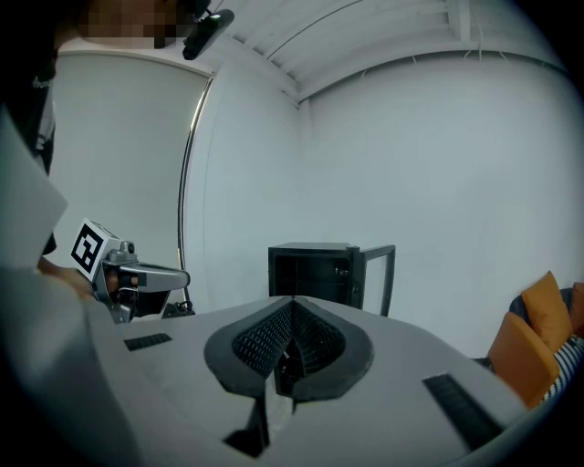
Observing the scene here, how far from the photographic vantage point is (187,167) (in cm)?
72.4

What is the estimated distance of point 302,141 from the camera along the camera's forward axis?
137.6cm

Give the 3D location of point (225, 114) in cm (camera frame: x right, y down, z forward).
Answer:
(-49.5, -87.1, 78.8)

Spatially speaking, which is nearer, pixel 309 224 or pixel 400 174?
pixel 400 174

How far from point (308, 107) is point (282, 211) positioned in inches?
52.21

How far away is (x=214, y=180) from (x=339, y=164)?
1029mm

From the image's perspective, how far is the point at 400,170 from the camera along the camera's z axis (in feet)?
2.69

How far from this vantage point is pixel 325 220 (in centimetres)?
125.4

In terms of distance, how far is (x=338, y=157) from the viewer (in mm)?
1143

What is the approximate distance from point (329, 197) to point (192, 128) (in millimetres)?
1258

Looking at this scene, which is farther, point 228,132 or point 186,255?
point 228,132

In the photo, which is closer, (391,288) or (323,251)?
(323,251)

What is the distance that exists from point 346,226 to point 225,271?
3.239 ft

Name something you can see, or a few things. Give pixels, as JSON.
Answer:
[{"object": "fridge", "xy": [315, 272]}]

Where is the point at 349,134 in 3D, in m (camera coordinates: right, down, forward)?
(0.523, -0.887, 1.062)

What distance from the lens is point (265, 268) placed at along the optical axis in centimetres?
106.7

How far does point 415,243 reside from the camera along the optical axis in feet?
2.54

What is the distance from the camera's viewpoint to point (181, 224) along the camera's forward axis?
29.69 inches
